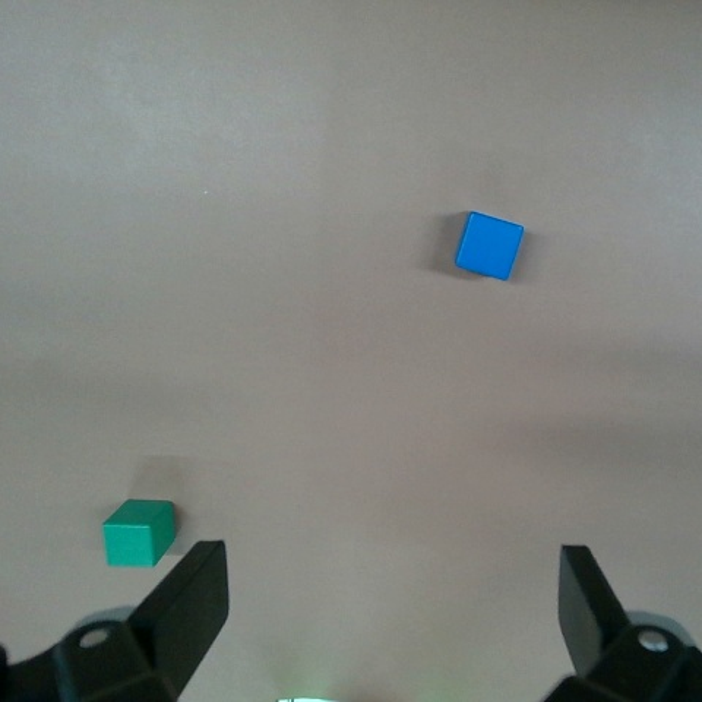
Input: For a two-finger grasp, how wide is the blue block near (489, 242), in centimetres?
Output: roughly 5.2 cm
